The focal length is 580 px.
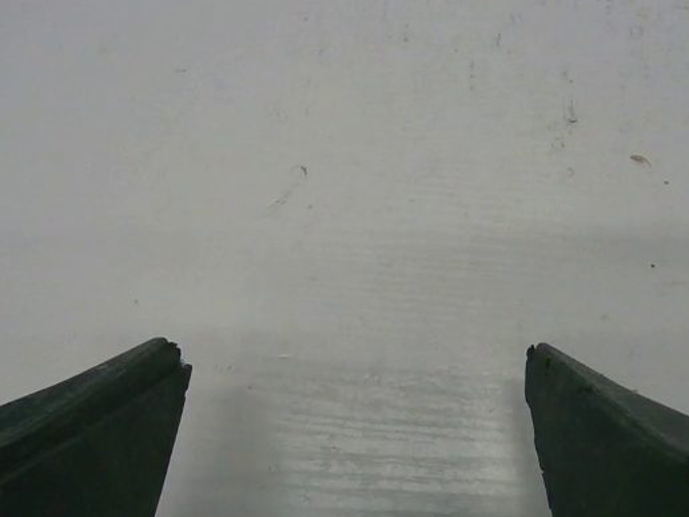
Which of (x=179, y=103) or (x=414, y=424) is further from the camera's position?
(x=179, y=103)

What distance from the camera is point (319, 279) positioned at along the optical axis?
7.65 inches

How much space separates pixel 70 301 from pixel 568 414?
0.559 feet

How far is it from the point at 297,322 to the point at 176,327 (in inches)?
1.62

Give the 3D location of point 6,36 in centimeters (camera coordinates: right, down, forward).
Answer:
(-15.3, -10.0, 27.1)

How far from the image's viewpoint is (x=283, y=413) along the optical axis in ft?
0.580

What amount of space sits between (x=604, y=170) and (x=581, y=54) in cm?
5.2

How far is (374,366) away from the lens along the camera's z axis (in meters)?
0.179

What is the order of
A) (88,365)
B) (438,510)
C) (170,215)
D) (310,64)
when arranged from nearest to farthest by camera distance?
(438,510)
(88,365)
(170,215)
(310,64)

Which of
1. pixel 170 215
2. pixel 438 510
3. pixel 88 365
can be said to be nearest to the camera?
pixel 438 510

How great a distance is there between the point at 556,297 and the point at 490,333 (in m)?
0.024

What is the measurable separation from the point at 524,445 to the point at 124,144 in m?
0.184

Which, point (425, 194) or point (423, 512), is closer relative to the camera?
point (423, 512)

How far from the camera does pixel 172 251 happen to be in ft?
0.683

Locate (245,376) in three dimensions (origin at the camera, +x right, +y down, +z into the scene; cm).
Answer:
(-3.1, 3.8, 18.4)

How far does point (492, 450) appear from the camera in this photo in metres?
0.162

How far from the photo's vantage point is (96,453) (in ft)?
0.341

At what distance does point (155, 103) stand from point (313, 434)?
14.9cm

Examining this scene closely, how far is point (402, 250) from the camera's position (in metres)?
0.194

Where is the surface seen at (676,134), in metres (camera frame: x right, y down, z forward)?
(0.115, -0.043, 0.196)

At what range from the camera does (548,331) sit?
0.571ft

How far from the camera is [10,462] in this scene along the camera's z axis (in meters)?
0.080
